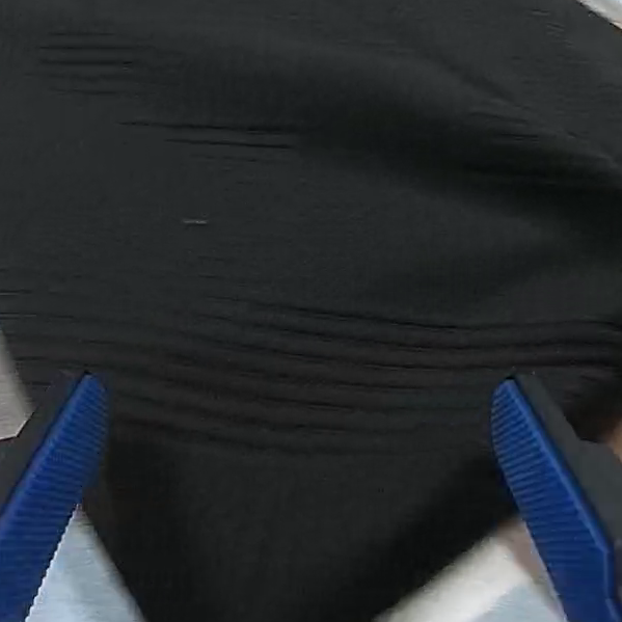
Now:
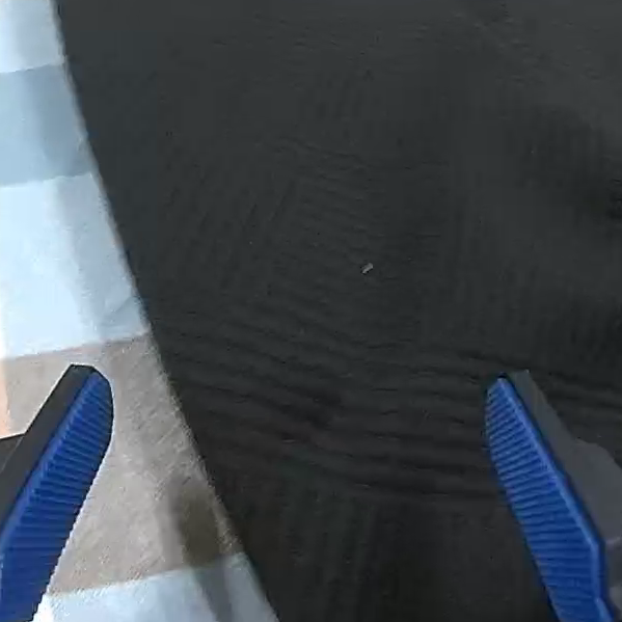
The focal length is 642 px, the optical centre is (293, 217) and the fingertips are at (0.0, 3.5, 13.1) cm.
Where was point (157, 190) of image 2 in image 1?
[18, 196]
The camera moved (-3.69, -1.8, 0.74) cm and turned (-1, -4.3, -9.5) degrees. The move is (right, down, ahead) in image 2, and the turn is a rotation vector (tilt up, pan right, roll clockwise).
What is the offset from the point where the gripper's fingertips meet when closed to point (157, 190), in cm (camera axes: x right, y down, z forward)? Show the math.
Match in image 1: (18, 196)
Lens distortion: too large to triangulate
Depth ~ 20.0 cm
Right of the camera = (x - centre x) * depth / focal length = (157 - 293) * 20.0 / 642 = -4.2 cm
Down from the camera = (y - centre y) * depth / focal length = (190 - 217) * 20.0 / 642 = -0.8 cm
From the fingertips = (right, down, depth) - fingertips = (-4.2, -0.8, 20.0) - (0.0, 3.5, 13.1) = (-4.2, -4.3, 6.9) cm
Between the fingers? no
